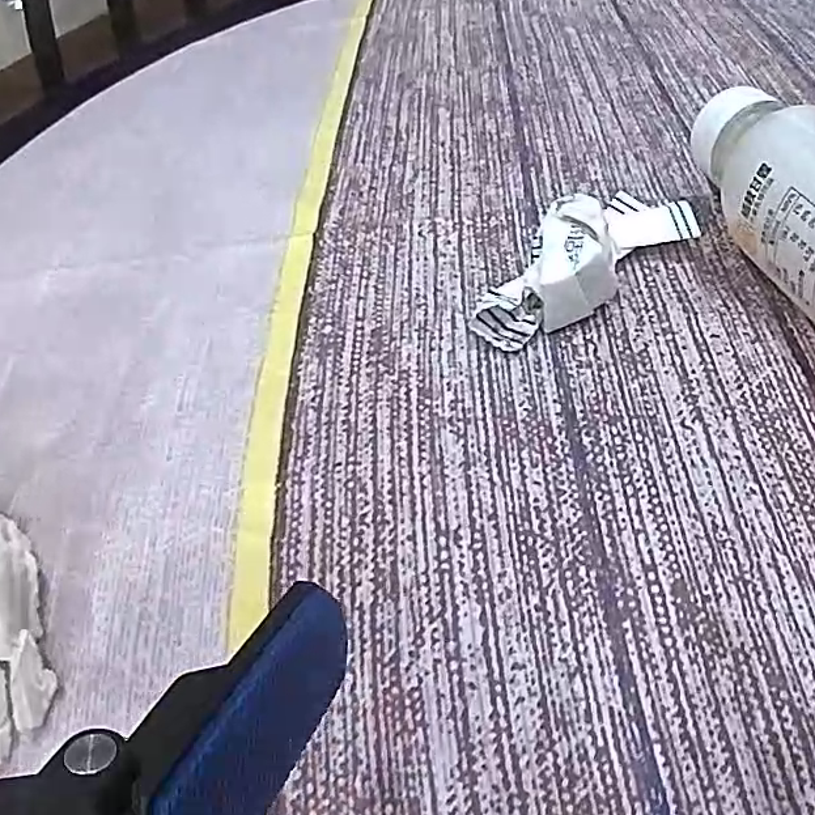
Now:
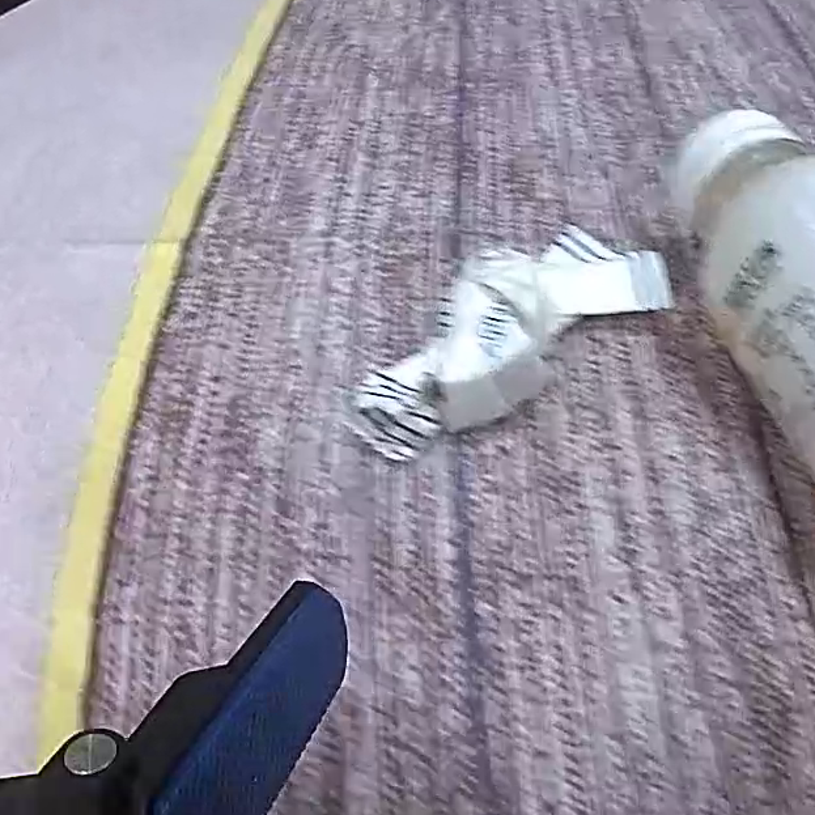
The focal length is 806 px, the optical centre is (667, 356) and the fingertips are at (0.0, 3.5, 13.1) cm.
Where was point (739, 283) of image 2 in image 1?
[748, 197]
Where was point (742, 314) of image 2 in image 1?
[752, 219]
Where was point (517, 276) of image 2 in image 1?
[587, 209]
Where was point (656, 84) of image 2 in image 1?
[671, 92]
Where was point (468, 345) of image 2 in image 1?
[557, 259]
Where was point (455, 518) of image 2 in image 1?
[559, 386]
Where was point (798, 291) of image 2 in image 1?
[788, 190]
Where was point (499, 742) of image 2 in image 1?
[607, 526]
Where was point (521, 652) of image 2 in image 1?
[618, 466]
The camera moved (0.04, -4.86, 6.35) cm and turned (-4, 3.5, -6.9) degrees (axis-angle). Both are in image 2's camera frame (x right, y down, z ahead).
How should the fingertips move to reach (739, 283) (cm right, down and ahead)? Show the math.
Same point in image 1: (748, 197)
Lens distortion: small
With the camera's turn undone = (748, 197) rotated by (4, -3.5, 6.9) degrees = (722, 147)
Disparity in y = 147 - 283 = -136 px
Pixels from centre = 147 - 356 = -209 px
Depth = (focal length * move down - pixels from centre * move ahead) / disparity = (806 * (-4.86) - (-209) * 6.35) / (-136) = (-3917.16 - (-1327.15)) / (-136) = -2590.01 / (-136) = 19.0 cm
Right of the camera = (x - centre x) * depth / focal length = (739 - 667) * 19.0 / 806 = 1.7 cm
Down from the camera = (y - centre y) * depth / focal length = (283 - 356) * 19.0 / 806 = -1.7 cm
From the fingertips = (right, down, depth) - fingertips = (1.7, -1.7, 19.0) - (0.0, 3.5, 13.1) = (1.7, -5.2, 5.9) cm
If I closed now, would that point be between the fingertips? no
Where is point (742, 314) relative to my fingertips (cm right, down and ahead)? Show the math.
Same point in image 1: (752, 219)
Lens distortion: small
With the camera's turn undone = (752, 219) rotated by (4, -3.5, 6.9) degrees = (723, 170)
Disparity in y = 170 - 314 = -144 px
Pixels from centre = 170 - 356 = -186 px
Depth = (focal length * move down - pixels from centre * move ahead) / disparity = (806 * (-4.86) - (-186) * 6.35) / (-144) = (-3917.16 - (-1181.1)) / (-144) = -2736.06 / (-144) = 19.0 cm
Right of the camera = (x - centre x) * depth / focal length = (742 - 667) * 19.0 / 806 = 1.8 cm
Down from the camera = (y - centre y) * depth / focal length = (314 - 356) * 19.0 / 806 = -1.0 cm
From the fingertips = (right, down, depth) - fingertips = (1.8, -1.0, 19.0) - (0.0, 3.5, 13.1) = (1.8, -4.5, 5.9) cm
If I closed now, would that point be between the fingertips? no
